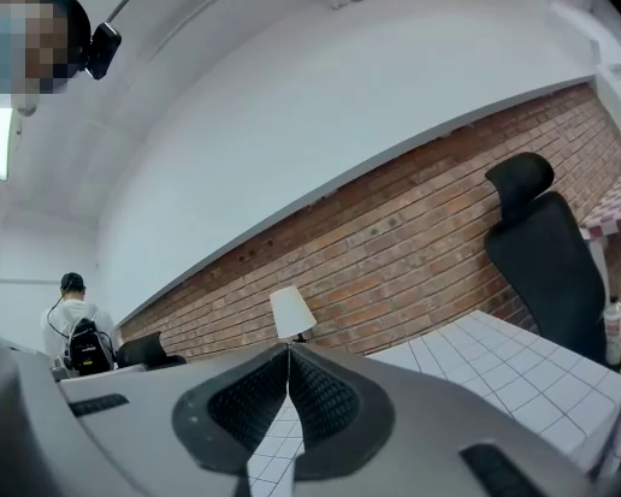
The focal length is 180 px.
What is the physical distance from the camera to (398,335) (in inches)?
26.19

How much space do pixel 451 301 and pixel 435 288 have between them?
0.293 ft

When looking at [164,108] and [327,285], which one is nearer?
[327,285]

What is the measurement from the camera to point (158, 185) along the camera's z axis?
111.5 centimetres

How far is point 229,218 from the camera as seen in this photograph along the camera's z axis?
0.817 meters

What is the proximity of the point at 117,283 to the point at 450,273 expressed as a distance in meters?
2.713

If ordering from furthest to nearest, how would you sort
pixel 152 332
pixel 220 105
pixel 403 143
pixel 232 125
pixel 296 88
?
1. pixel 152 332
2. pixel 220 105
3. pixel 232 125
4. pixel 296 88
5. pixel 403 143

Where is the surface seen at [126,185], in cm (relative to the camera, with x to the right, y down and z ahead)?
(-204.8, -75.5, 141.5)

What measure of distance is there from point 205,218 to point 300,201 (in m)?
0.540

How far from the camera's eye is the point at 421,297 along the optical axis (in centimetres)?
65.7

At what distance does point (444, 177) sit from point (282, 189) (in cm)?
69.2

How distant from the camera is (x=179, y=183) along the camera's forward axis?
100.5 centimetres

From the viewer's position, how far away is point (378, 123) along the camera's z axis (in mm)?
640

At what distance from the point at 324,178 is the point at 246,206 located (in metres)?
0.371

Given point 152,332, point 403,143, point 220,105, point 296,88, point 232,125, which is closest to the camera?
point 403,143

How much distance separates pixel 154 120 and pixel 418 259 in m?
2.570

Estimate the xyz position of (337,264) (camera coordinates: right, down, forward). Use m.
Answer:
(0.117, 0.066, 0.778)

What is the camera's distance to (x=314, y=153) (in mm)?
711

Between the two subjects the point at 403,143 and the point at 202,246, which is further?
the point at 202,246

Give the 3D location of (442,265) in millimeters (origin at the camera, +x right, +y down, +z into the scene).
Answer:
(519, 61, 647)

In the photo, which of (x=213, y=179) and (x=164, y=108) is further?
(x=164, y=108)

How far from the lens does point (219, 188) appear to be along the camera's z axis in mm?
866

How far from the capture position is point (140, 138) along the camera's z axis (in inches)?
53.60
